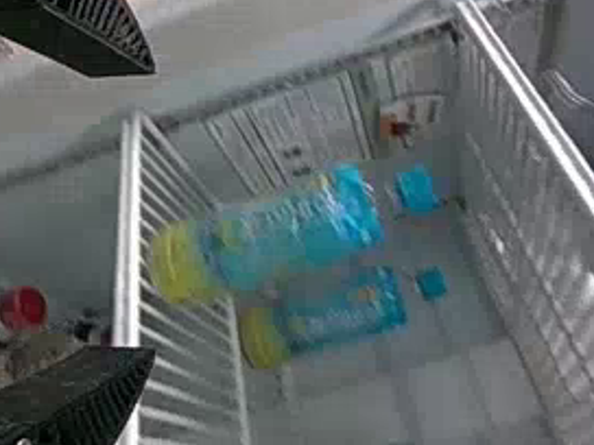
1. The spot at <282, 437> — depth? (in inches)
~21.9 in
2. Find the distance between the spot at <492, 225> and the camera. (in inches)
~19.9 in
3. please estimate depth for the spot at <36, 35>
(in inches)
~5.6 in
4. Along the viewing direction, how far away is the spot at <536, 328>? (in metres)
~0.457 m
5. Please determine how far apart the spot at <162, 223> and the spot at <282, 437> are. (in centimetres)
~31.1 cm
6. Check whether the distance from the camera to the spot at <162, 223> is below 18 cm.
nope
